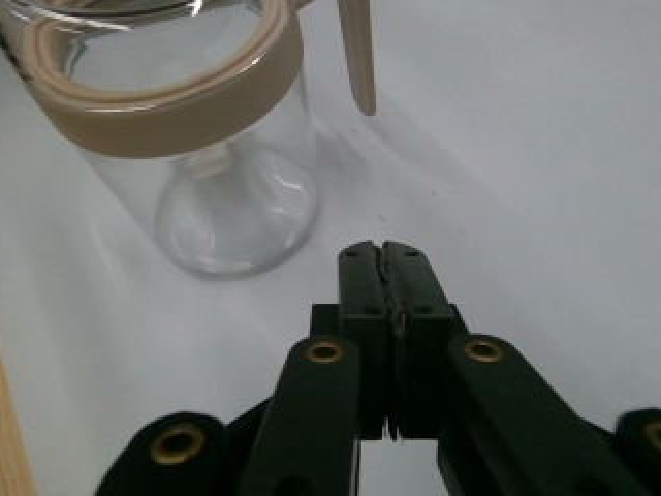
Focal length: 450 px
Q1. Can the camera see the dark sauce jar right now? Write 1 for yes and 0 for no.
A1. 0

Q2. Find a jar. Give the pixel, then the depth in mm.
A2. x=182, y=133, 114 mm

